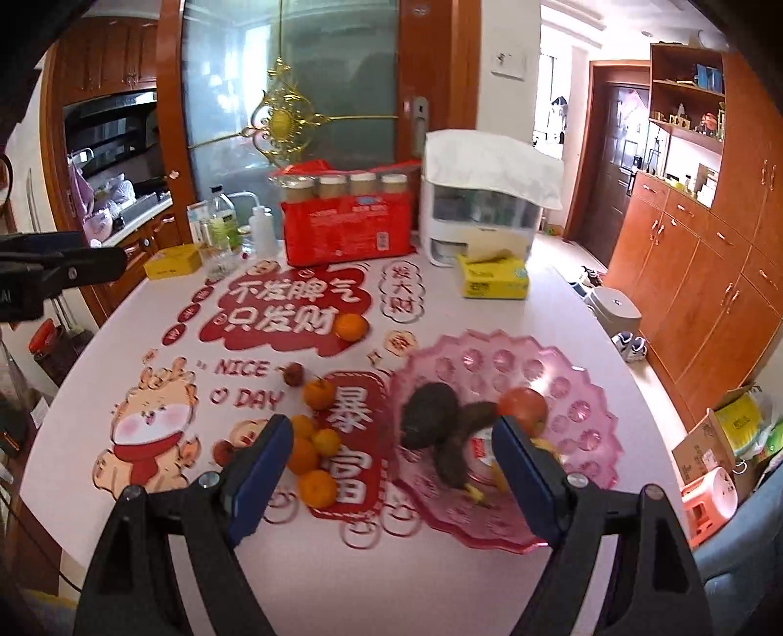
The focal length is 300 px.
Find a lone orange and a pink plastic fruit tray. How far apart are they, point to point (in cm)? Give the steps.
Lone orange: pixel (351, 327), depth ≈ 44.7 cm
Pink plastic fruit tray: pixel (490, 352), depth ≈ 38.0 cm
Gap across the image ≈ 19.3 cm
Depth gap = 44.7 - 38.0 = 6.7 cm
Distance = sqrt(gap across the image^2 + depth gap^2) = sqrt(19.3^2 + 6.7^2) = 20.4 cm
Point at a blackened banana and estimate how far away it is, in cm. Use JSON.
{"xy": [441, 425], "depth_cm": 27.5}
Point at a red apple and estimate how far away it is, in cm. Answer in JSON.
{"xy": [524, 406], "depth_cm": 30.4}
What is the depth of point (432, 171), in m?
0.479
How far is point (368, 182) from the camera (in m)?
0.572
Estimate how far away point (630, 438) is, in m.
0.318
